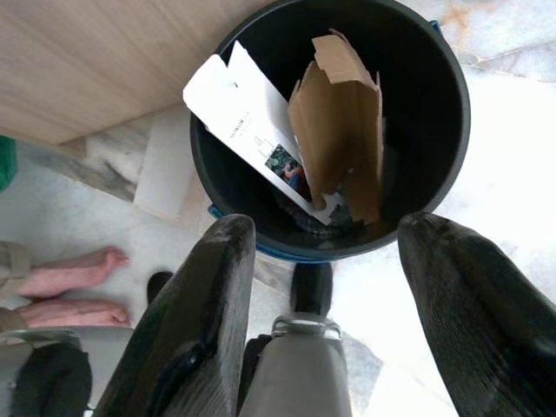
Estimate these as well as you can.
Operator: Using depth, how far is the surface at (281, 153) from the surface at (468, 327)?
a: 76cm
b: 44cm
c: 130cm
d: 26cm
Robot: b
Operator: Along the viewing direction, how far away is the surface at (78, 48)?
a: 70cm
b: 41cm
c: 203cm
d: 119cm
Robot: b
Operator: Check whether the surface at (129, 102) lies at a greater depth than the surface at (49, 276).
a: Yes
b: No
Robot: b
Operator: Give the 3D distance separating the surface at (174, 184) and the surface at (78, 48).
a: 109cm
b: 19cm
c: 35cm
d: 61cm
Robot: c
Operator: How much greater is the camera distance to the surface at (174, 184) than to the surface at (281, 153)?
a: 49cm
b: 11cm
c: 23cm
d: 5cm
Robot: c
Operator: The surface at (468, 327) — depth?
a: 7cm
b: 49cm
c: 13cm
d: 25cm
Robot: a
